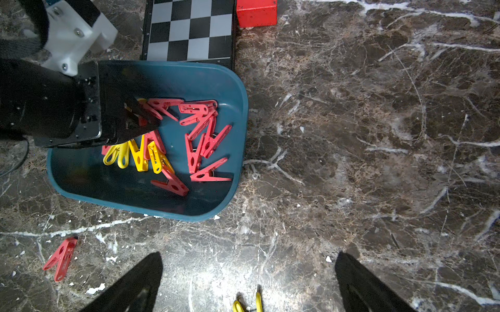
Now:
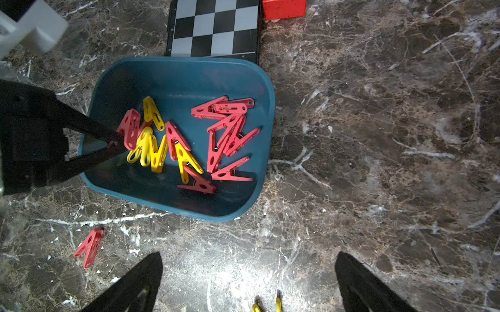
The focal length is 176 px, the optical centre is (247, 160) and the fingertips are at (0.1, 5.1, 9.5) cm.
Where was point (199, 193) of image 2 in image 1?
[176, 194]
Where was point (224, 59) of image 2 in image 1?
[199, 64]
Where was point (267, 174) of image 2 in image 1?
[245, 173]
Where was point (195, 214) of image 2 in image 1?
[173, 214]
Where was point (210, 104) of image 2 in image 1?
[188, 107]
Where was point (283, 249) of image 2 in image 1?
[262, 245]
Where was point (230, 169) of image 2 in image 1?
[208, 170]
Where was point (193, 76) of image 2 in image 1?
[169, 80]
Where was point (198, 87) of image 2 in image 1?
[174, 90]
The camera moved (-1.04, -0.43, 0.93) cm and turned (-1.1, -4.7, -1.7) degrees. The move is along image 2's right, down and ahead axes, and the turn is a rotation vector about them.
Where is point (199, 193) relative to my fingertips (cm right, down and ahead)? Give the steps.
Match in image 1: (176, 194)
Lens distortion: small
With the camera's turn undone = (176, 194) rotated by (1.1, 4.7, 1.7) degrees = (192, 188)
Parallax in x = 192 - 199 = -7 px, too small to triangulate
Depth by eye: about 24.2 cm
Right of the camera: about -6.5 cm
Down from the camera: about 4.3 cm
From the fingertips = (right, down, depth) - fingertips = (-6.5, 4.3, 24.2) - (0.1, 5.1, 9.5) = (-6.6, -0.8, 14.7) cm
Would closing now pinch that exact spot? no
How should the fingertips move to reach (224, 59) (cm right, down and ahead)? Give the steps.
Match in image 1: (199, 64)
Lens distortion: small
With the camera's turn undone = (199, 64) rotated by (1.1, 4.7, 1.7) degrees = (217, 60)
Parallax in x = 217 - 224 = -7 px, too small to triangulate
Depth by eye: about 19.7 cm
Right of the camera: about -2.5 cm
Down from the camera: about -10.5 cm
From the fingertips = (right, down, depth) - fingertips = (-2.5, -10.5, 19.7) - (0.1, 5.1, 9.5) = (-2.6, -15.6, 10.2) cm
Would closing now pinch that exact spot? no
